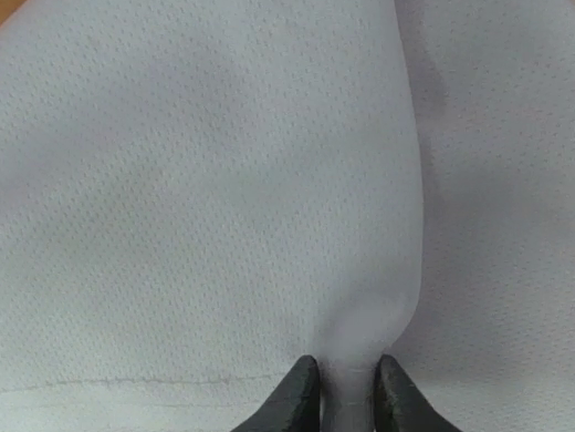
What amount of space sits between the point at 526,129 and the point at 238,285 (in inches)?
2.57

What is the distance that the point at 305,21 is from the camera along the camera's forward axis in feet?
0.412

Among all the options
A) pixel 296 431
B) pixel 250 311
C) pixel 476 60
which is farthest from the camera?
pixel 250 311

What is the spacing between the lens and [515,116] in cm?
12.4

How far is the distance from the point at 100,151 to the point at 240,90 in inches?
1.26

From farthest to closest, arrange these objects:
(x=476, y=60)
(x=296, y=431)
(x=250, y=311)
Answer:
(x=250, y=311)
(x=476, y=60)
(x=296, y=431)

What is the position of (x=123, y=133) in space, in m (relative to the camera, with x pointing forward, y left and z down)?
(0.143, 0.031, -0.016)

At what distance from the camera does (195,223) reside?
14.6 centimetres

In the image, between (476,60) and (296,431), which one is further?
(476,60)

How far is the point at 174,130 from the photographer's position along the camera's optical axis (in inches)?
5.51

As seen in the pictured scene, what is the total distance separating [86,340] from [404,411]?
0.085 meters

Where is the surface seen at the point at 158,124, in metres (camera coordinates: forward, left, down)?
(0.140, 0.024, -0.017)

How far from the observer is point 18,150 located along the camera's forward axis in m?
0.150

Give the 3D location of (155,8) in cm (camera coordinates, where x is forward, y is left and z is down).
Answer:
(13.2, 2.3, -3.6)

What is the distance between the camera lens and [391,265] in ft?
0.449

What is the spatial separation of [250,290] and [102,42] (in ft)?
0.180

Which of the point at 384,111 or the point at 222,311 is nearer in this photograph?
the point at 384,111

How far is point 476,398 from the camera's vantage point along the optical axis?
145 mm

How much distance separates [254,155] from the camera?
138mm

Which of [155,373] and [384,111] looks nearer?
[384,111]

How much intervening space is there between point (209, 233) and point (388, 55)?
0.166 ft

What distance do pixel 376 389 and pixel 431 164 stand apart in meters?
0.046

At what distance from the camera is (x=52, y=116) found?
0.145 meters
